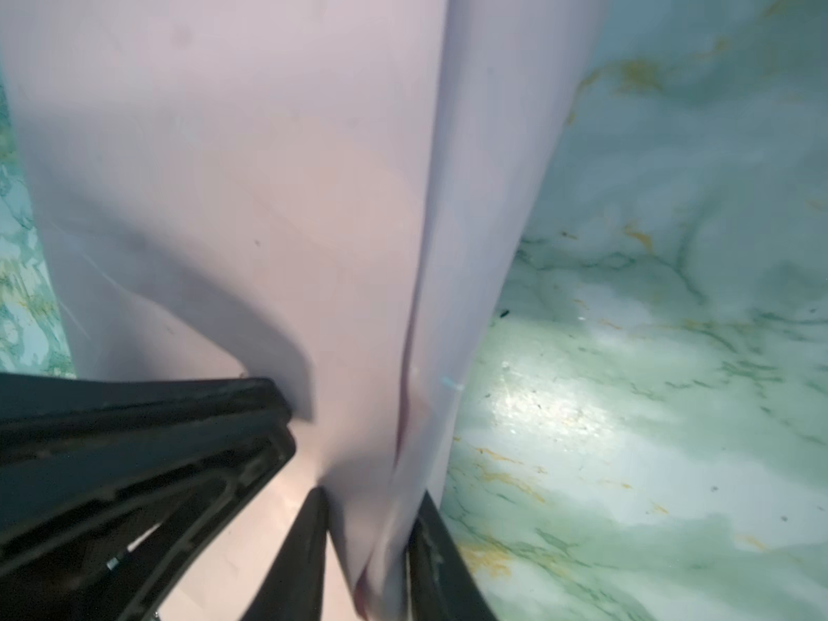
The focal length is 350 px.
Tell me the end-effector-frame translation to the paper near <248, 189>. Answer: left 2.2 centimeters; up 7.6 centimeters; forward 0.8 centimeters
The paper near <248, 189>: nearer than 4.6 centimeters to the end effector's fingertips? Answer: no
